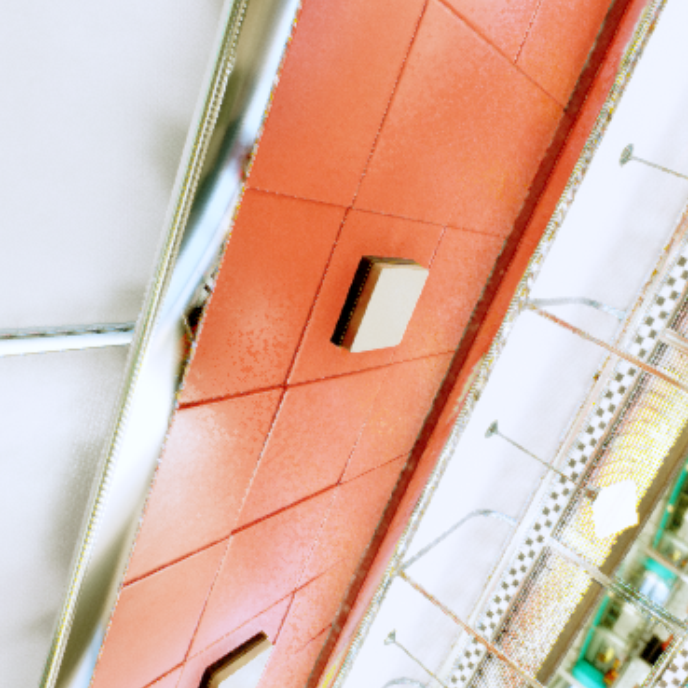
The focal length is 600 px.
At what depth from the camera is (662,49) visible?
3.02m

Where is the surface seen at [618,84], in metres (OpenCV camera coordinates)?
(1.26, -1.19, 2.55)

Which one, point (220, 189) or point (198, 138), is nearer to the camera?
point (198, 138)

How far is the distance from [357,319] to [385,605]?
2.84 m

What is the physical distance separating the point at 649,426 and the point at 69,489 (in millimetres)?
4131

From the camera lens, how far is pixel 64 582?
5.41 ft

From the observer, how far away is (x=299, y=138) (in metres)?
1.61

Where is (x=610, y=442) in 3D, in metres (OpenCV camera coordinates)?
(2.17, 0.80, 4.58)

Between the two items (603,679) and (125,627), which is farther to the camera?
(603,679)

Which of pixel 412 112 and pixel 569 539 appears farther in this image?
pixel 569 539

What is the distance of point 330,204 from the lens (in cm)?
186

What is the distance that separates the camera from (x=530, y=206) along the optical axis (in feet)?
9.43

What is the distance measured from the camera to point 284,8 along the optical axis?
113 centimetres

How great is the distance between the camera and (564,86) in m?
2.60

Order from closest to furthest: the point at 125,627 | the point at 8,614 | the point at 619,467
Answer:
the point at 8,614 < the point at 125,627 < the point at 619,467

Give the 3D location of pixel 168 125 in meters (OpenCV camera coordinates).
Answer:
(-0.33, -0.42, 1.20)

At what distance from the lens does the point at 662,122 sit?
3684 millimetres

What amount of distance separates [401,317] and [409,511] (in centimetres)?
154

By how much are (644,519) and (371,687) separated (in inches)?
108

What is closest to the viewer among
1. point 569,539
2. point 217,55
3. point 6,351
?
point 217,55

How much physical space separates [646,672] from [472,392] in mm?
3287

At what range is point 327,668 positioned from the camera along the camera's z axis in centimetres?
392

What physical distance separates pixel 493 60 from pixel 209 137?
1372mm
